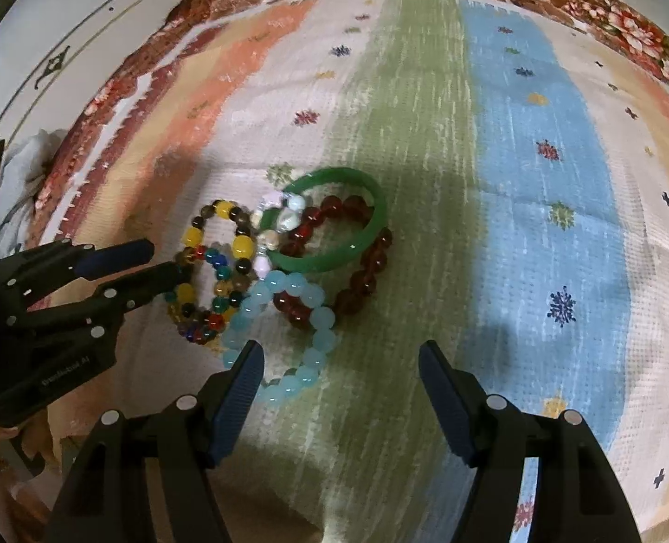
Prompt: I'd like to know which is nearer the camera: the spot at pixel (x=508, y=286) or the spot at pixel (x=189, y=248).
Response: The spot at pixel (x=508, y=286).

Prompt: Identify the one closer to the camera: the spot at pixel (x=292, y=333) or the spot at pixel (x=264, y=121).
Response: The spot at pixel (x=292, y=333).

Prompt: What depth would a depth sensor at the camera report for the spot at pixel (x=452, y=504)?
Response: 99 millimetres.

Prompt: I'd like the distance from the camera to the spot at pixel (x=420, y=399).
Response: 124 millimetres.

